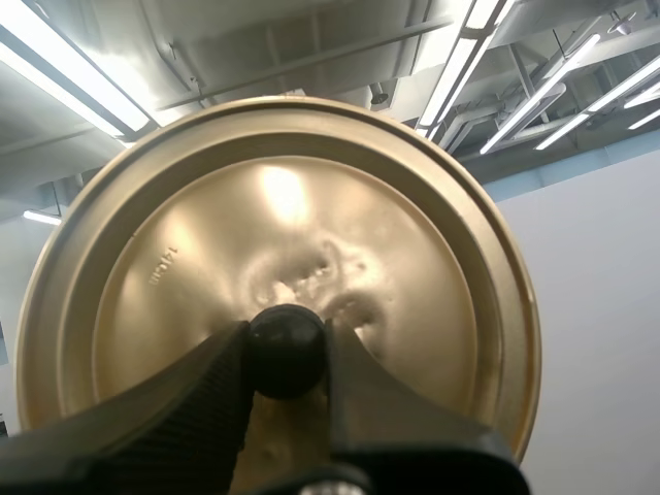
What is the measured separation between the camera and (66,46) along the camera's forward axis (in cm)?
156.5

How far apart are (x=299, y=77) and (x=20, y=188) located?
7.814 ft

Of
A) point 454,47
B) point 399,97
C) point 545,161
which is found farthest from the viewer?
point 545,161

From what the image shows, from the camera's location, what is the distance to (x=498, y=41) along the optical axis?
2.77 m

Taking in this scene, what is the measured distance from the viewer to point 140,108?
2184 millimetres

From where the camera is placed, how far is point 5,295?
3721 millimetres

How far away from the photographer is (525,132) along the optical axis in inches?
192.86

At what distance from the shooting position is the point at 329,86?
2792 mm

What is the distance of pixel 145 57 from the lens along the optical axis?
214.5 cm

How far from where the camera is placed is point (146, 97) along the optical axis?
2435mm

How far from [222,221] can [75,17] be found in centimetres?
233.0

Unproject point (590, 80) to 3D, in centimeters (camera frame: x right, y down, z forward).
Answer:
(290.2, -190.0, 455.1)

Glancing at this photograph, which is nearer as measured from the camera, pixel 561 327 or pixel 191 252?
pixel 191 252

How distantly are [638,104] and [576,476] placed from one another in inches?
239.83

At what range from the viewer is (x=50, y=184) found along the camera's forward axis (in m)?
3.64

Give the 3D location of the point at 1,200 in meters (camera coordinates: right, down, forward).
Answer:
(-2.916, -0.398, 3.449)

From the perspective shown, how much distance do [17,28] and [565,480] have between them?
200.5 centimetres

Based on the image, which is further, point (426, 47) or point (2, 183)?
point (2, 183)

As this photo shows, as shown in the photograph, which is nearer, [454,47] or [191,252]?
[191,252]

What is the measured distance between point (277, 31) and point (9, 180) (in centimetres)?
236.3

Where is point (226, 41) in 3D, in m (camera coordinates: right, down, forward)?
(-0.600, -1.107, 2.152)

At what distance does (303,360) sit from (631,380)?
62.6cm

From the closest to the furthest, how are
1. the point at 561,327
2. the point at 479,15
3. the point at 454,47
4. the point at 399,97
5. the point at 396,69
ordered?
the point at 561,327 → the point at 479,15 → the point at 454,47 → the point at 396,69 → the point at 399,97
